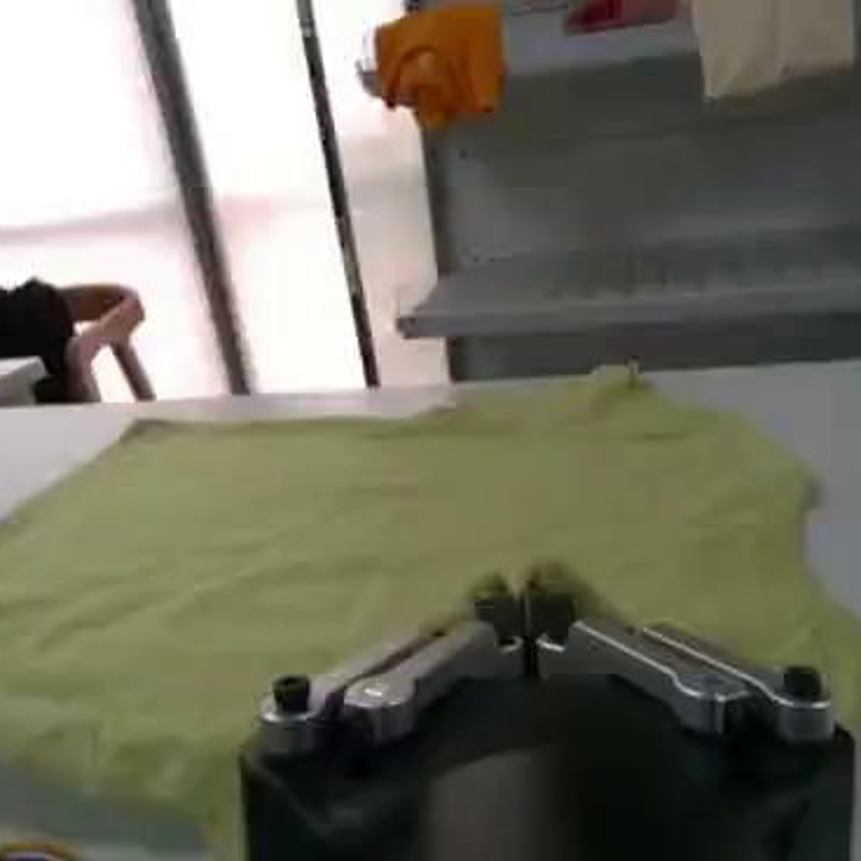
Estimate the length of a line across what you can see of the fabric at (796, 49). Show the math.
True size ≈ 19.1 cm
Edges: (700, 49), (855, 49)
Size in the image = 855 − 700 = 155 px
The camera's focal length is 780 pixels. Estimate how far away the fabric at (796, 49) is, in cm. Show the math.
Depth = focal length × true size / size in the image = 780 × 19.1 / 155 = 96.1 cm
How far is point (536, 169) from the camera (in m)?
1.444
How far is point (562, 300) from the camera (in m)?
1.198
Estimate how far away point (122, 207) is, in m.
1.950
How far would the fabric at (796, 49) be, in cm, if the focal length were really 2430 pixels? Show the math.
Depth = focal length × true size / size in the image = 2430 × 19.1 / 155 = 299.4 cm
